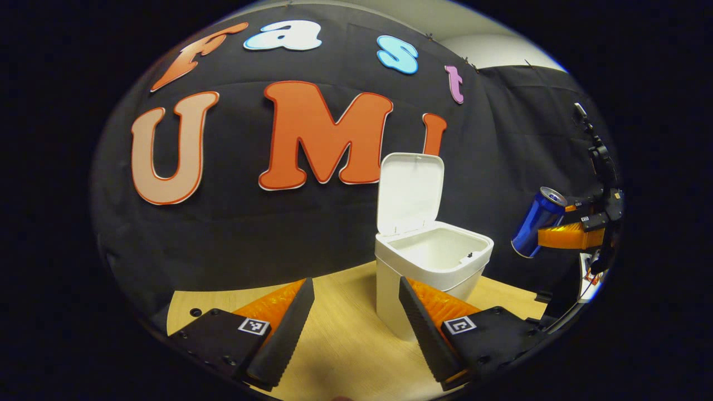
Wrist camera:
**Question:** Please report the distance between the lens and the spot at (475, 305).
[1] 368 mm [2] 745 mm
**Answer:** 1

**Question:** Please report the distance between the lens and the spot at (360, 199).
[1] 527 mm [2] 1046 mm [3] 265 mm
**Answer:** 1

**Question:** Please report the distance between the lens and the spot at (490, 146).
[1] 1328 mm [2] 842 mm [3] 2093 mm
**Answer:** 2

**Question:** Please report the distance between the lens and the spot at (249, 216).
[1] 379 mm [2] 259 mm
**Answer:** 1

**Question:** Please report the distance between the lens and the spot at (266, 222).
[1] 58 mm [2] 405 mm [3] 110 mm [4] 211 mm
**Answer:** 2

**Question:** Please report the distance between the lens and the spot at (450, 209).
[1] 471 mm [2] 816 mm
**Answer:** 2

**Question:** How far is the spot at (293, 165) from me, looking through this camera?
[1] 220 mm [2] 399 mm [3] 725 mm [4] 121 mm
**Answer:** 2

